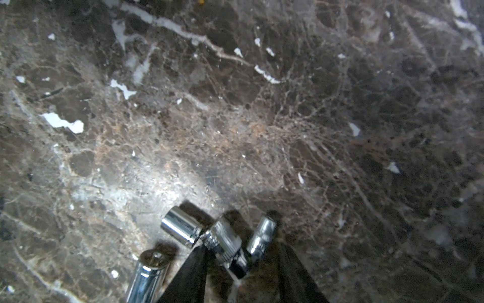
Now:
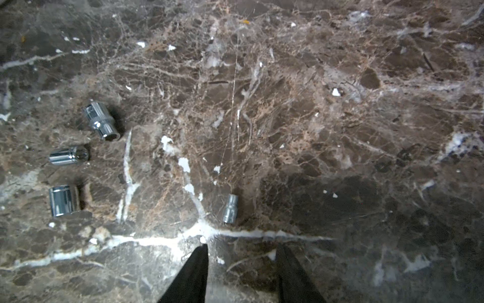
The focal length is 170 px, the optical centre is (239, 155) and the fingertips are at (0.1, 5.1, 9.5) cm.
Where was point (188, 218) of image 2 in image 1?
out of view
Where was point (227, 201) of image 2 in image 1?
out of view
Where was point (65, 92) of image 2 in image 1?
[216, 119]
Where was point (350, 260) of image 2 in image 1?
out of view
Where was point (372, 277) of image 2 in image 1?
out of view
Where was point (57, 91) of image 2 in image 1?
[207, 109]
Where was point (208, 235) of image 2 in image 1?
out of view
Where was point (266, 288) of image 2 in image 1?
out of view
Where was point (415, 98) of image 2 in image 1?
out of view
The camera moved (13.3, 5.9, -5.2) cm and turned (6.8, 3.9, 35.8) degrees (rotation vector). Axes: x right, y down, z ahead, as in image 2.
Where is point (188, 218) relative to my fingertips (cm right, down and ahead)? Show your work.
Match in image 1: out of view, so can't triangulate
Depth by eye ≈ 13.7 cm
Right of the camera ≈ -4.1 cm
Down from the camera ≈ 4.7 cm
Offset = (right, down, depth) − fingertips = (-4.1, 4.7, 13.7) − (0.1, 5.1, 9.5) = (-4.2, -0.4, 4.2) cm
Between the fingers? no
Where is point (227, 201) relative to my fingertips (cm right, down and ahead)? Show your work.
Match in image 1: out of view, so can't triangulate
Depth by eye ≈ 13.6 cm
Right of the camera ≈ -1.0 cm
Down from the camera ≈ 3.5 cm
Offset = (right, down, depth) − fingertips = (-1.0, 3.5, 13.6) − (0.1, 5.1, 9.5) = (-1.1, -1.6, 4.1) cm
Between the fingers? no
